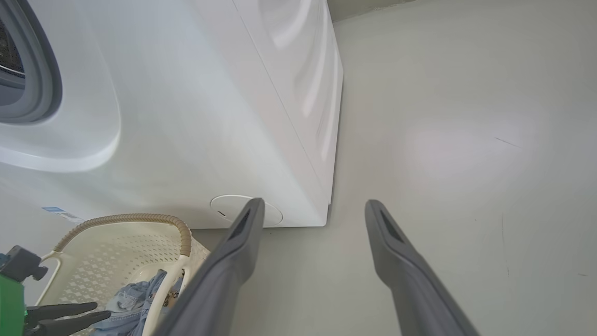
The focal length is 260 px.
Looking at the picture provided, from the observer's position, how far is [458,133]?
41.1cm

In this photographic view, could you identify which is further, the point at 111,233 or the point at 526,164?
the point at 111,233

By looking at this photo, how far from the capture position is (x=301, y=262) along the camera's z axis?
14.97 inches

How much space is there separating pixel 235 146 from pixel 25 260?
0.910ft

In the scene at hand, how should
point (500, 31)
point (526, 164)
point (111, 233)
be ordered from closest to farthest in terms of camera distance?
1. point (526, 164)
2. point (111, 233)
3. point (500, 31)

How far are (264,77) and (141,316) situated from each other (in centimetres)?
36.5

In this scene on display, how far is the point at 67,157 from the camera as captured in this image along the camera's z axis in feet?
1.159

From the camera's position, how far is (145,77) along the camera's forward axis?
0.659ft

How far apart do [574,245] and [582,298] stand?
0.059 meters

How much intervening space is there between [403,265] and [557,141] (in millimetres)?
437

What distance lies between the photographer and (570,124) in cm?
34.7

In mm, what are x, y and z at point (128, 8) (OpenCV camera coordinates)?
(-107, -100, 158)

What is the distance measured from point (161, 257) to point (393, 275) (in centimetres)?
48.8

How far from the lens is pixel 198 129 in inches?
9.55

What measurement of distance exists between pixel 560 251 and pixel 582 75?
1.074ft

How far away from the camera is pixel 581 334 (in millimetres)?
221

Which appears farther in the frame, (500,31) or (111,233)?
(500,31)

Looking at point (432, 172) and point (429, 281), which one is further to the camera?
point (432, 172)

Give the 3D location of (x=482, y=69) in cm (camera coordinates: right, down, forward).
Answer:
(36.0, -19.3, 47.9)

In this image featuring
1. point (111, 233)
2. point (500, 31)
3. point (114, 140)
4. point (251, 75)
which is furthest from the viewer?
point (500, 31)

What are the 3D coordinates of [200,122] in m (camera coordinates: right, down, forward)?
(-0.088, -0.041, 0.232)

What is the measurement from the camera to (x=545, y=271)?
0.263 m

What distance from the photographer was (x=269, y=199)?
0.334 metres
